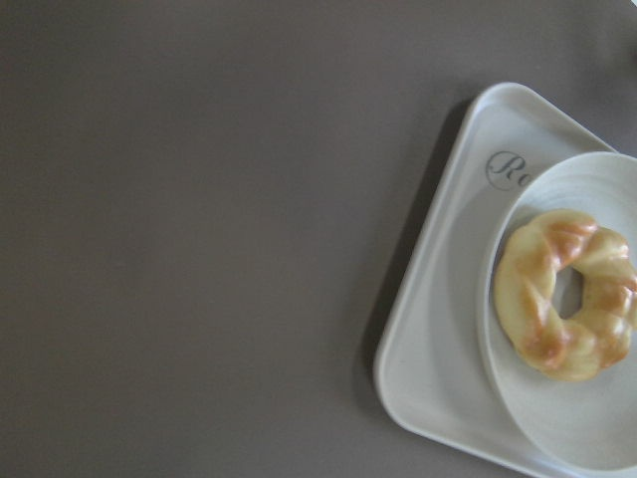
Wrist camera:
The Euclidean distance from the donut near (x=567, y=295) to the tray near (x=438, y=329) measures 103 mm.
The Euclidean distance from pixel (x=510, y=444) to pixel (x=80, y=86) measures 313 mm.
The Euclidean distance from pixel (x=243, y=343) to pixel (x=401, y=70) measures 179 mm.
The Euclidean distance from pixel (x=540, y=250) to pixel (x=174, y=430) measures 227 mm.
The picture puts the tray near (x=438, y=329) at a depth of 273 mm.
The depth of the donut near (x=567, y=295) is 308 mm.
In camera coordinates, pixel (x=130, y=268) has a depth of 222 mm.
